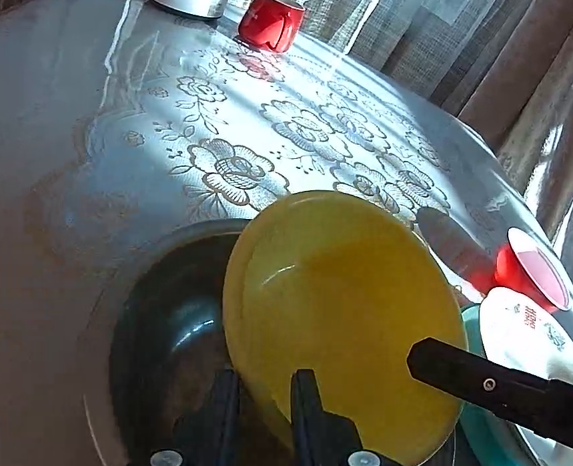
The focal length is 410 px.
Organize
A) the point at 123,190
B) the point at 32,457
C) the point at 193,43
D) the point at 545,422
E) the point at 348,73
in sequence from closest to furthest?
the point at 545,422 → the point at 32,457 → the point at 123,190 → the point at 193,43 → the point at 348,73

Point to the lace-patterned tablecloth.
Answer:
[241, 141]

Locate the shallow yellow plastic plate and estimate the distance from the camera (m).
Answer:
(343, 320), 0.183 m

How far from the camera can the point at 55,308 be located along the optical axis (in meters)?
0.18

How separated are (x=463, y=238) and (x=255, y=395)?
0.42 metres

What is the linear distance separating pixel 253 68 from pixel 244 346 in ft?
1.60

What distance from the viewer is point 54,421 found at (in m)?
0.15

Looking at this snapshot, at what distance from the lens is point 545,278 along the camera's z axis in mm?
436

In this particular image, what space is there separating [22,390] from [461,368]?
19.1cm

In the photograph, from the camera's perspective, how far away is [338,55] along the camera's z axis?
0.81 meters

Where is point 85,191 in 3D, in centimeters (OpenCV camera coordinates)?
(-13.2, -2.9, 24.7)

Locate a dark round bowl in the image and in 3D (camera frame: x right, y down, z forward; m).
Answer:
[168,335], at (-0.054, 0.047, 0.180)

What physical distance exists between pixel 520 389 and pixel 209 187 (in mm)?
251

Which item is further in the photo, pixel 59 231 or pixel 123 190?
pixel 123 190

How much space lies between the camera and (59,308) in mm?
186

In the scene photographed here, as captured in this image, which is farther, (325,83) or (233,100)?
(325,83)

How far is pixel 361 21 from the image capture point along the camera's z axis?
1.01 meters

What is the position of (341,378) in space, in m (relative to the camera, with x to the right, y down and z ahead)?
(0.025, 0.063, 0.169)

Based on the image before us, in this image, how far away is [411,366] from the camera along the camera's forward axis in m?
0.16

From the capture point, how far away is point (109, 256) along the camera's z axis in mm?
223
